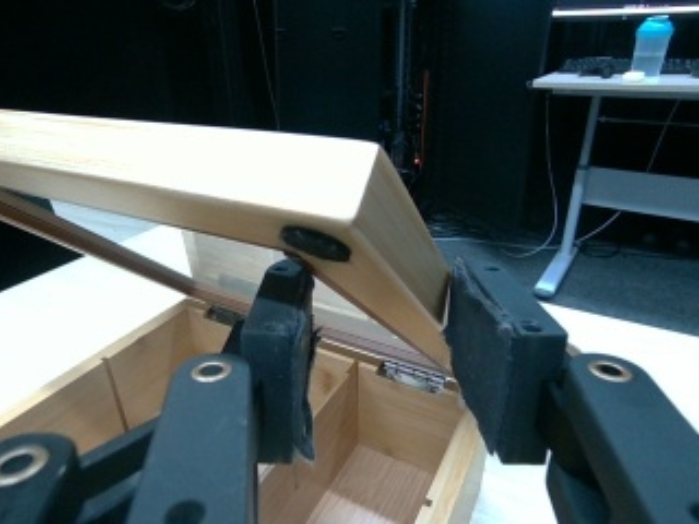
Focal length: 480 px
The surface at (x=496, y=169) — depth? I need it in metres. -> about 2.02 m
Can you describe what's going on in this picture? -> Black gripper fingers are positioned around the edge of a raised lid on a light wooden box with divided compartments. The box sits on a white surface. In the background there is a desk with a bottle and a keyboard on it, against a dark backdrop.
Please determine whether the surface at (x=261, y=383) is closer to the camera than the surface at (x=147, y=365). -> yes
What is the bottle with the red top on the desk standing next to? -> Its top is blue, not red; it's by a keyboard.
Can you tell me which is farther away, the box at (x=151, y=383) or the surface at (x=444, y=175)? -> the surface at (x=444, y=175)
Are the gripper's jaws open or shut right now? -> Open, with a gap between the fingers.
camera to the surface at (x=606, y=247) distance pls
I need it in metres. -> about 2.05 m
